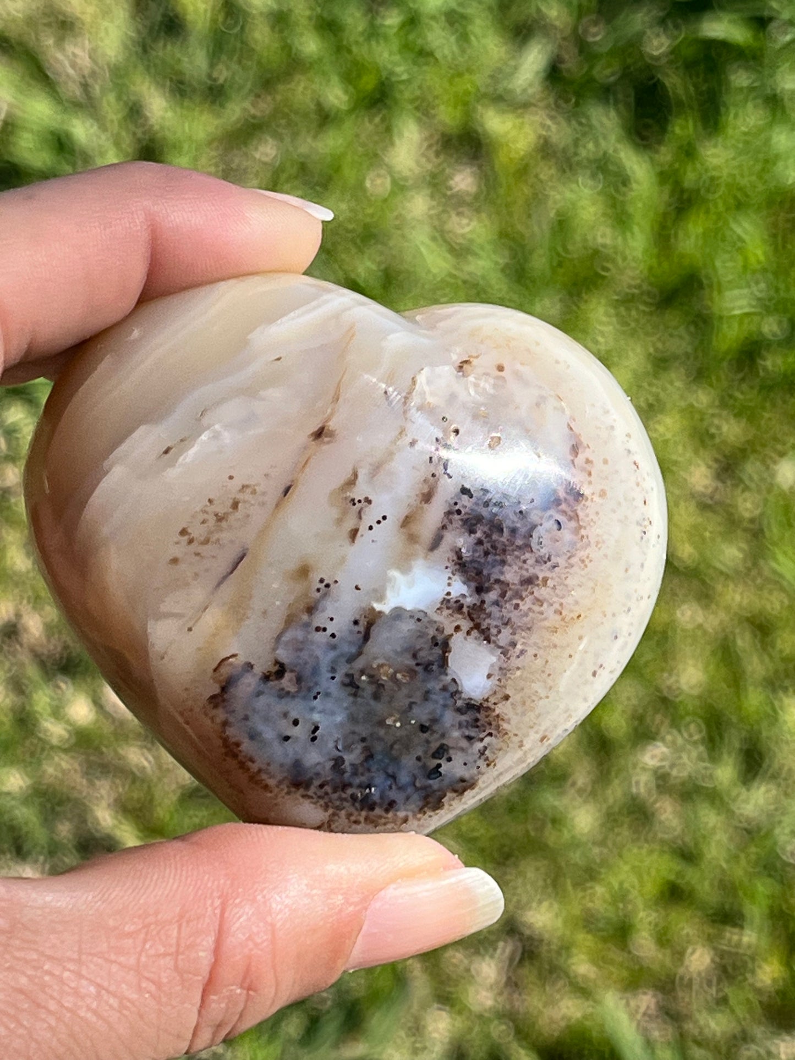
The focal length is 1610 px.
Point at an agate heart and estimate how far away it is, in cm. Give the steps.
Position in the image: (350, 541)
Endpoints: (32, 466), (647, 615)
Size in pixels = sqrt((647 - 32)^2 + (615 - 466)^2) = 633 px
Actual size ≈ 6.6 cm
Depth = focal length * actual size / size in pixels = 1610 * 6.6 / 633 = 16.8 cm
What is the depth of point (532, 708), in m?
0.172
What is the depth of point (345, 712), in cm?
16.8
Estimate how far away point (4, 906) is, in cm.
15.6
